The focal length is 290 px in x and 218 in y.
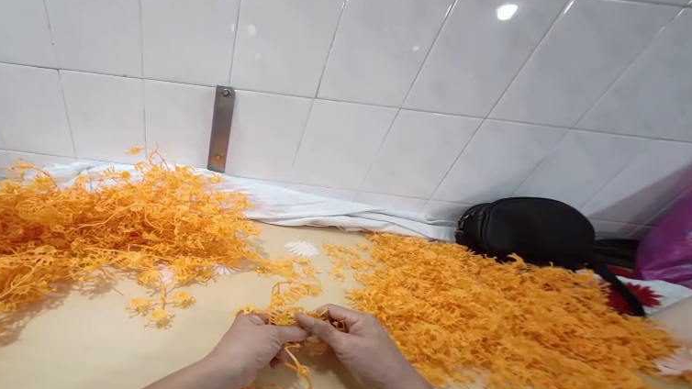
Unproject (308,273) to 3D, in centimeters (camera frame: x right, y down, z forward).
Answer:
(-5.1, 15.8, 43.7)

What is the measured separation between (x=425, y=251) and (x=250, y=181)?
1.194 ft

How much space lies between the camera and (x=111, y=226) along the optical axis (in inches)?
12.88

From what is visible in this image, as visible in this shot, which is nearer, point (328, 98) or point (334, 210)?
point (328, 98)

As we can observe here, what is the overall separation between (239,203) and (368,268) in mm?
261

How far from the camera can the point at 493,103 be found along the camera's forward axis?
0.649 meters

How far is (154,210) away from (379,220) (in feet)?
1.455

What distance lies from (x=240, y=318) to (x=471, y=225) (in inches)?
21.55

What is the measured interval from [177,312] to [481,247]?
22.66 inches

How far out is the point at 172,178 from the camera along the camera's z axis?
39.3 cm

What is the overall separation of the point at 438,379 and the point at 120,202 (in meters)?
0.471

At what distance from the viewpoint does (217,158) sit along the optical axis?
548mm

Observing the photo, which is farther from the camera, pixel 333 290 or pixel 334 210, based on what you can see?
pixel 334 210

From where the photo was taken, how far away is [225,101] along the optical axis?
1.702ft

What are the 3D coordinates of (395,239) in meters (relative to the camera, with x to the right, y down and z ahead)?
(0.093, 0.120, 0.629)

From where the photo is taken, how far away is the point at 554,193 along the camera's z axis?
31.20 inches

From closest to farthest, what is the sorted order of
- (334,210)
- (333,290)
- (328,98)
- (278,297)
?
(278,297), (333,290), (328,98), (334,210)

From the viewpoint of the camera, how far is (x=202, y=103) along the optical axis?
500 millimetres

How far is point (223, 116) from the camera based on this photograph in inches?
20.73

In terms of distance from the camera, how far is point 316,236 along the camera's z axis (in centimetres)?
57.8

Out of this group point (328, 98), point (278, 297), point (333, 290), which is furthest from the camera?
point (328, 98)

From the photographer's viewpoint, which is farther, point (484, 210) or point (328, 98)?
point (484, 210)

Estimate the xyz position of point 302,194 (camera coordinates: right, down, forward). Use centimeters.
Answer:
(-8.9, -0.2, 62.6)
